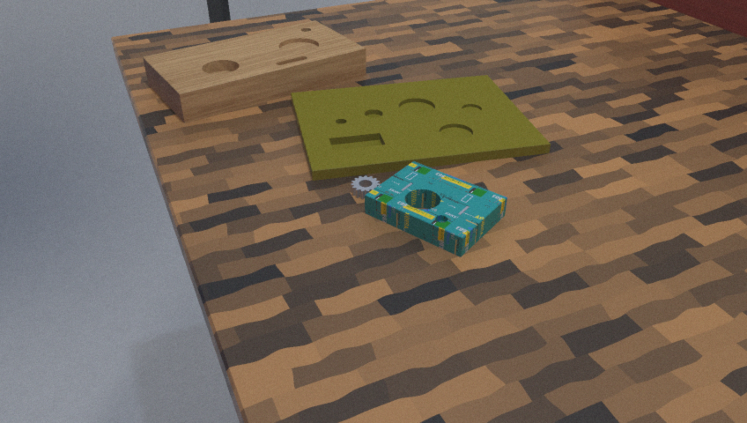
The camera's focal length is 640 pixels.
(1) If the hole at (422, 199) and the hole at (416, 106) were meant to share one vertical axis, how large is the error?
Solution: 17.5 centimeters
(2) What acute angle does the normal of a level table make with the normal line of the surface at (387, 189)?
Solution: 0 degrees
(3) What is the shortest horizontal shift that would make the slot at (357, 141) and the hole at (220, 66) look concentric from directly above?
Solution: 18.5 centimeters
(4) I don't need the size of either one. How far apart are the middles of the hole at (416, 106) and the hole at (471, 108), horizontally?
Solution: 5.4 centimeters
